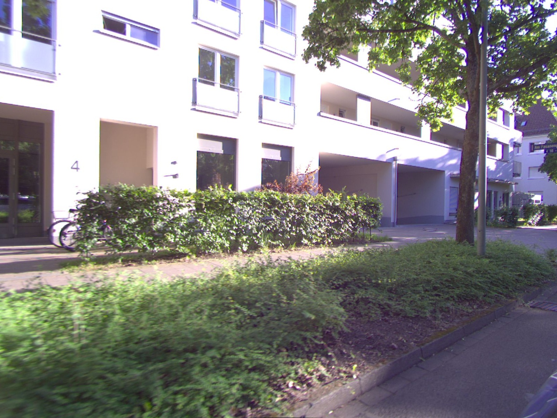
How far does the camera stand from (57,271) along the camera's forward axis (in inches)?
246

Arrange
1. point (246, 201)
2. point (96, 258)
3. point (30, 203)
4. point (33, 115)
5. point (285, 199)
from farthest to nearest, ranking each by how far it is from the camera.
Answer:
1. point (30, 203)
2. point (33, 115)
3. point (285, 199)
4. point (246, 201)
5. point (96, 258)

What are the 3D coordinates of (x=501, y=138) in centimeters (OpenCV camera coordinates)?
(1950, -590, 2982)

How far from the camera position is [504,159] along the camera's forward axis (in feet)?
99.5

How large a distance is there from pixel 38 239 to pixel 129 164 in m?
3.77

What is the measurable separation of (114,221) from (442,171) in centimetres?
2261

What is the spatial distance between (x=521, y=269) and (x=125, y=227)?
24.6 ft

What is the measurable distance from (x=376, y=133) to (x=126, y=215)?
14.8m

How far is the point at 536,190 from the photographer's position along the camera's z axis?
4407 cm

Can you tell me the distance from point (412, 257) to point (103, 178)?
35.6ft

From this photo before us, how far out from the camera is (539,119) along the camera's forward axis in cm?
4452

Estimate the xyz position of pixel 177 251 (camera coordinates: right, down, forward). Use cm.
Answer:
(-224, 90, 768)

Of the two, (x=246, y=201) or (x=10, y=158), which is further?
(x=10, y=158)

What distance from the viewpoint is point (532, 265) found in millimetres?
6580

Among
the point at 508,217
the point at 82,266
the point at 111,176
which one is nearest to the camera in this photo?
the point at 82,266

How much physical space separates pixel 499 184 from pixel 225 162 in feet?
84.5

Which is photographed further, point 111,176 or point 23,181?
point 111,176

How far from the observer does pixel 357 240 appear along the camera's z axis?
1184cm

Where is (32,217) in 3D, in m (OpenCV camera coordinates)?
(-9.72, 0.34, 13.81)

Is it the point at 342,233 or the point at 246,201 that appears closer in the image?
the point at 246,201

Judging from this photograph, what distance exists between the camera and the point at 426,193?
2487cm

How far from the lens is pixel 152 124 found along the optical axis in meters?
11.3

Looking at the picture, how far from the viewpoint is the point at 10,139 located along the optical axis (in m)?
10.8
